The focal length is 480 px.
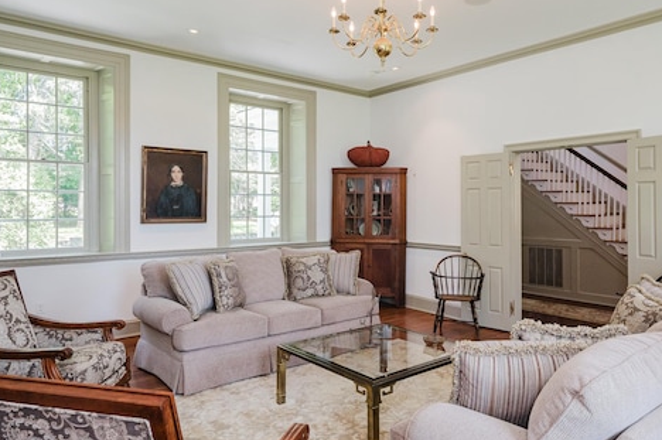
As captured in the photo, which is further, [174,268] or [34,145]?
[34,145]

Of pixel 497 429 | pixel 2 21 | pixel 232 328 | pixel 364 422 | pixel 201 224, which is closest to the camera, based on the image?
pixel 497 429

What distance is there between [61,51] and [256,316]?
3.21 m

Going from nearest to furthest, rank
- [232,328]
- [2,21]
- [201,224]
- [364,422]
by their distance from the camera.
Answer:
[364,422]
[232,328]
[2,21]
[201,224]

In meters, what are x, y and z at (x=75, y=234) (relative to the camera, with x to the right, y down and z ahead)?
(-2.59, 0.14, 5.21)

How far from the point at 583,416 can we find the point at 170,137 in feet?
16.5

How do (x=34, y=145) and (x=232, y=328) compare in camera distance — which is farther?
(x=34, y=145)

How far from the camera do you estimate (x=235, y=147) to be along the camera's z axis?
6.18 meters

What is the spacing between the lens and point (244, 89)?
5.99 metres

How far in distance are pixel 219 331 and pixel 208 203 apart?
2.30 meters

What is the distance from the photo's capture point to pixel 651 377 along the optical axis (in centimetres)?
136

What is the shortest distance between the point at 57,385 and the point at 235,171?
5164 millimetres

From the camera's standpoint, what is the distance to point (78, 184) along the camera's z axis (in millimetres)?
5229

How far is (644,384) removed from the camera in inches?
52.4

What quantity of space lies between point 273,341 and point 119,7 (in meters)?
3.14

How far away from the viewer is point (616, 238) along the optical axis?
20.9 ft

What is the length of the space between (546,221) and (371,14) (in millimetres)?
4457

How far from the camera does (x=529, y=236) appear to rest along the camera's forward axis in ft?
24.0

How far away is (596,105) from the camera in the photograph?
4.48 m

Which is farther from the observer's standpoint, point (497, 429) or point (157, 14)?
point (157, 14)

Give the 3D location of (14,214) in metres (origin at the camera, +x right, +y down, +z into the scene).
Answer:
(-2.98, -0.06, 4.88)

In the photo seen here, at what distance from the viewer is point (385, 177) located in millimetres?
6498

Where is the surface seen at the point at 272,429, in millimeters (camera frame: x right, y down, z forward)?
(-345, 1262, 3018)
